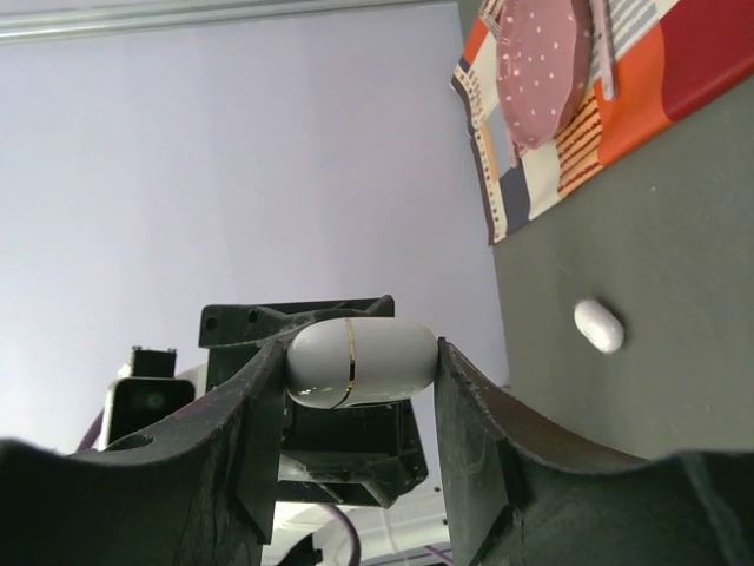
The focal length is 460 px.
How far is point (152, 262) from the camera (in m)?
0.789
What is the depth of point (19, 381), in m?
0.772
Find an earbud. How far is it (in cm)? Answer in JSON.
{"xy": [346, 362], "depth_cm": 13.3}
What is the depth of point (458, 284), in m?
0.839
